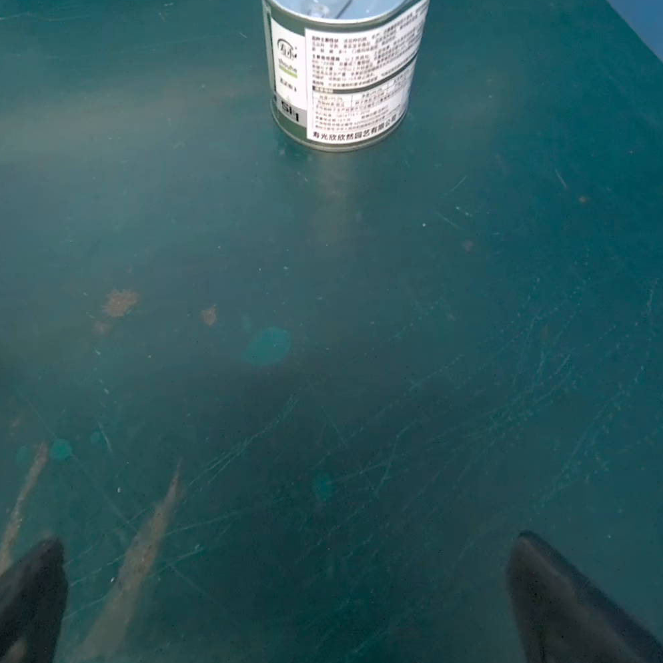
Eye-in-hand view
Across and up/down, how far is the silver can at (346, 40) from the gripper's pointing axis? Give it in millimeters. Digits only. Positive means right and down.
(32, -97)
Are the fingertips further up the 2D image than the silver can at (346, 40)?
no
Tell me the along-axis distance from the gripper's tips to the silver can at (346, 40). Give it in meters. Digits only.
0.150
